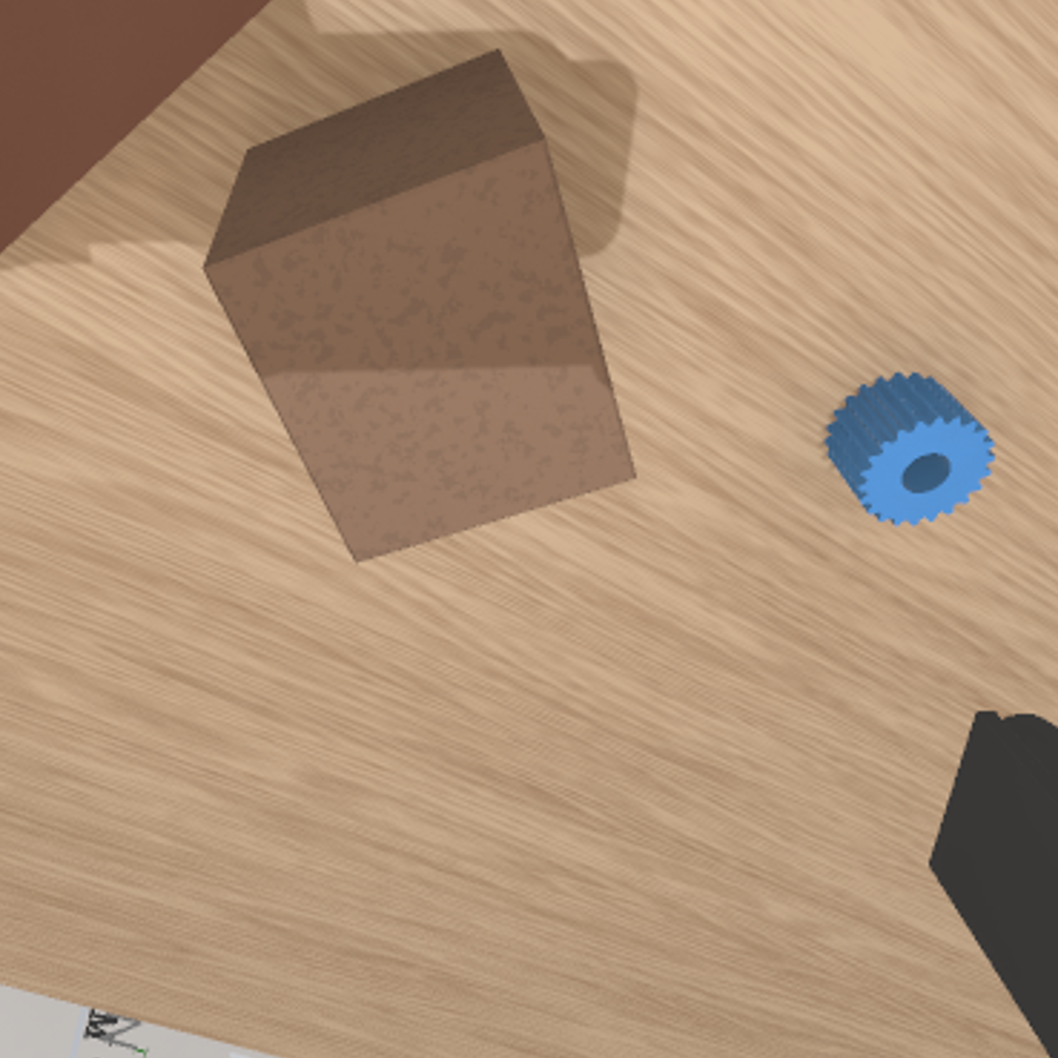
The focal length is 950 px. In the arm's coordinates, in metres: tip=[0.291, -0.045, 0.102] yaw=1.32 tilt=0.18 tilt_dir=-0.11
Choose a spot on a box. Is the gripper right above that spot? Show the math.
Box: at (422, 311)
Spot straight below the gripper: (397, 333)
Offset right in the image ≈ 0.004 m
Offset up in the image ≈ 0.004 m
Image right, in the arm's axes = (cos(yaw), sin(yaw)) = (cos(1.32), sin(1.32)) = (0.248, 0.969)
Image up, in the arm's axes = (-sin(yaw), cos(yaw)) = (-0.969, 0.248)
Move = offset right × image right + offset up × image up = 0.004 × (0.248, 0.969) + 0.004 × (-0.969, 0.248) = (-0.003, 0.005) m
Target = tip + move = (0.291, -0.045) + (-0.003, 0.005) = (0.288, -0.040) m
Distance to move = √((-0.003)² + 0.005²) = 0.006 m
Lined up (within 0.02 m)? 0.006 < 0.02, so yes
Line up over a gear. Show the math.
Gear: at (901, 434)
Spot straight below the gripper: (397, 333)
Offset right in the image ≈ 0.120 m
Offset up in the image ≈ -0.051 m
Image right, in the arm's axes = (cos(yaw), sin(yaw)) = (cos(1.32), sin(1.32)) = (0.248, 0.969)
Image up, in the arm's axes = (-sin(yaw), cos(yaw)) = (-0.969, 0.248)
Move = offset right × image right + offset up × image up = 0.120 × (0.248, 0.969) + (-0.051) × (-0.969, 0.248) = (0.079, 0.104) m
Target = tip + move = (0.291, -0.045) + (0.079, 0.104) = (0.370, 0.059) m
Distance to move = √(0.079² + 0.104²) = 0.131 m
Lined up already (within 0.02 m)? 0.131 ≥ 0.02, so no
